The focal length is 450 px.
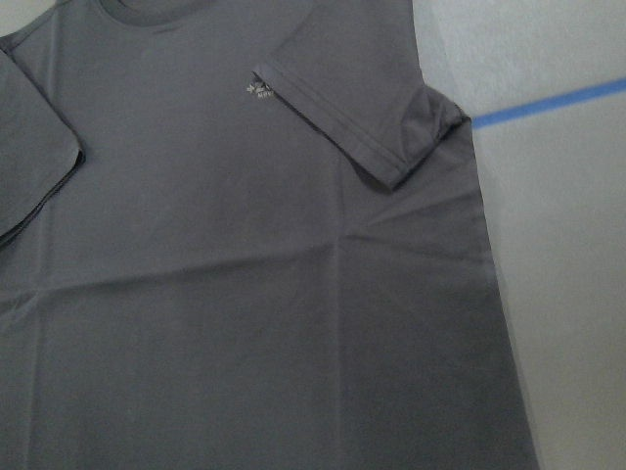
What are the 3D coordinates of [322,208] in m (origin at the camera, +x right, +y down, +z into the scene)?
(0.006, -0.020, 0.357)

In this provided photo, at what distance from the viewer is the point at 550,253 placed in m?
0.304

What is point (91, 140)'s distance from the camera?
441 millimetres

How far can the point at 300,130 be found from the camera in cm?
37.9

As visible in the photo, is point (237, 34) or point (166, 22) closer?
point (237, 34)

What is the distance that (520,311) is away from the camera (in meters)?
0.300

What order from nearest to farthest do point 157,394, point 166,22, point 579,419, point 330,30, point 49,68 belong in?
point 579,419 < point 157,394 < point 330,30 < point 166,22 < point 49,68

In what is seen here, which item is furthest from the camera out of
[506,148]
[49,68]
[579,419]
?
[49,68]

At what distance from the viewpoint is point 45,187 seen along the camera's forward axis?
0.440 metres

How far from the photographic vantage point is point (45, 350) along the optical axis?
1.299 ft

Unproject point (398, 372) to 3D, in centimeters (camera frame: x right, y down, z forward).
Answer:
(5.8, 9.6, 31.2)

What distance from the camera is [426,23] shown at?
0.371 metres

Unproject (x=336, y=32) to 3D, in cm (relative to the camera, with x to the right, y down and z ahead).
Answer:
(2.0, -17.4, 39.3)

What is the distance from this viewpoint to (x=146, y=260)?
1.279 feet

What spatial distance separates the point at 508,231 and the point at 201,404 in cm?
25.9

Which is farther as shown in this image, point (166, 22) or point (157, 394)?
point (166, 22)

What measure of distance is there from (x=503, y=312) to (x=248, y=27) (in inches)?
13.00

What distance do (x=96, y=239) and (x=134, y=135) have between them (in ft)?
0.338

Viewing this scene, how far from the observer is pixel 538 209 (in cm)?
31.2

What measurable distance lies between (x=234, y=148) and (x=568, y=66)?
26.8 cm

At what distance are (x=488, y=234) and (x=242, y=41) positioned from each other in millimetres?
280

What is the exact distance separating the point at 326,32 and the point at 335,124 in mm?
91
